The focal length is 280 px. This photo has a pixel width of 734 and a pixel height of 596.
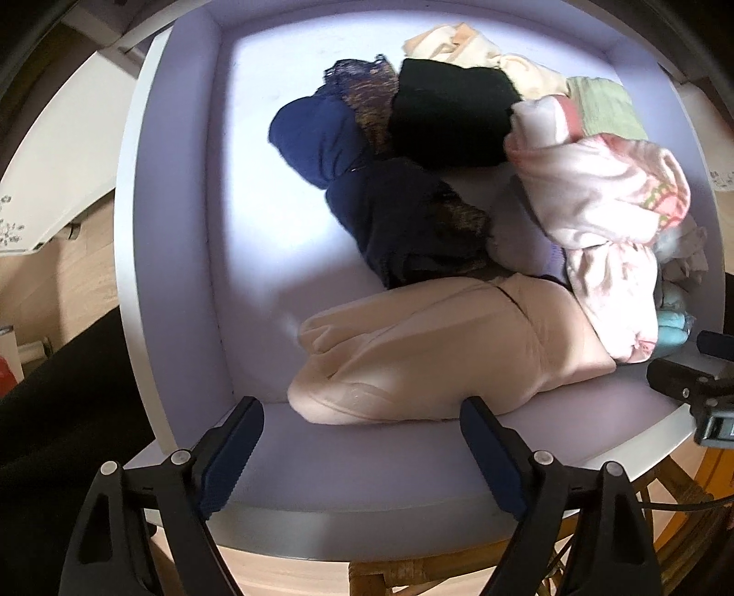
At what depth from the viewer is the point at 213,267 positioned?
15.8 centimetres

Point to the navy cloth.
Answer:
[321, 137]

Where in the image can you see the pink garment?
(592, 196)

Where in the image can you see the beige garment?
(436,348)

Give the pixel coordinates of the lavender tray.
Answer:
(192, 238)
